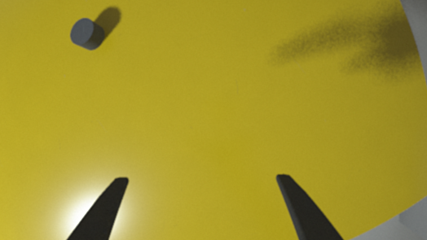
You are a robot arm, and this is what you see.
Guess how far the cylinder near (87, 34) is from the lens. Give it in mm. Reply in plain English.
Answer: The cylinder near (87, 34) sits about 208 mm away.
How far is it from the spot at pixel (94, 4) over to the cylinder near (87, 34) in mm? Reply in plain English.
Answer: About 62 mm.
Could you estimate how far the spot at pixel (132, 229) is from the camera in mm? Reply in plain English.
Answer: The camera is 244 mm from the spot at pixel (132, 229).
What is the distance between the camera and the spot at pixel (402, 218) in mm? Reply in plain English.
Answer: Depth: 1049 mm.
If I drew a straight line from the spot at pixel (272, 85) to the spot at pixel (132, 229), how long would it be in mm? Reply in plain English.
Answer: About 237 mm apart.
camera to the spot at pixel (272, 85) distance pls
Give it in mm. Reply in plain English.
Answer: 231 mm from the camera.
